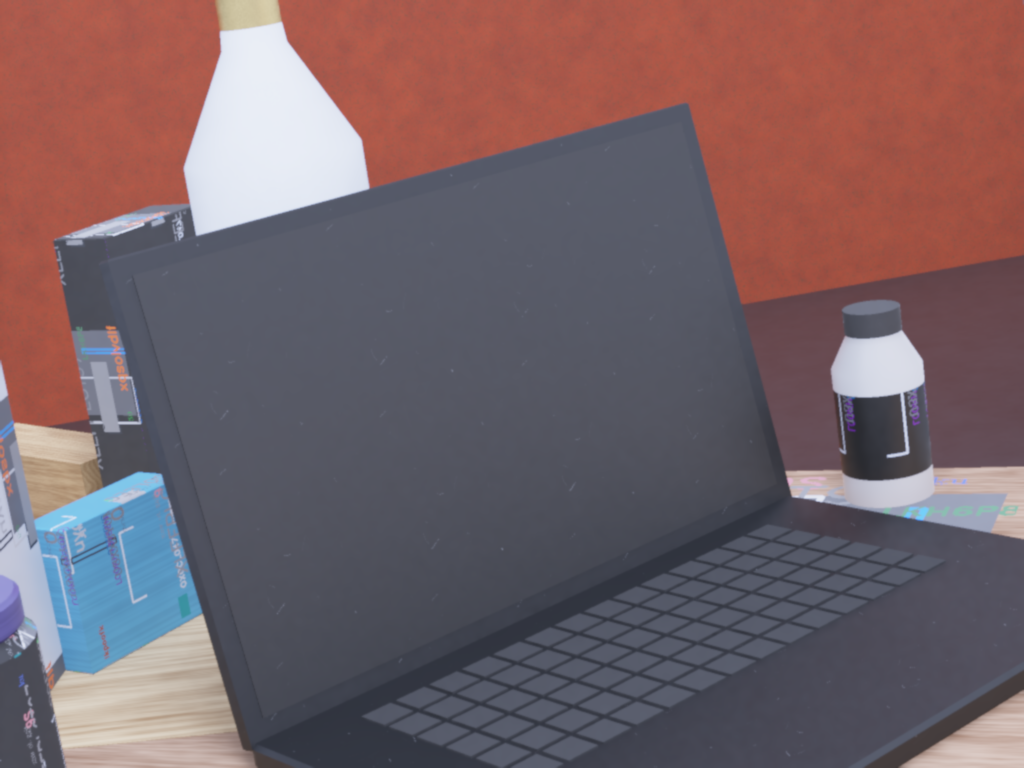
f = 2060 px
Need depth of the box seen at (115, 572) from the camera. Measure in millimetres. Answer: Roughly 1021 mm.
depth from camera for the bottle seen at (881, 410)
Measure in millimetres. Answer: Roughly 1069 mm.
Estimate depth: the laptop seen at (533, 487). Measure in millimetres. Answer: Roughly 980 mm.
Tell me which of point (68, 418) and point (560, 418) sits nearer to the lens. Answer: Point (560, 418).
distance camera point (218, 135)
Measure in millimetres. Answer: Roughly 983 mm.
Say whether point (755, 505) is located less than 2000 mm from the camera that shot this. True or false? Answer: True.
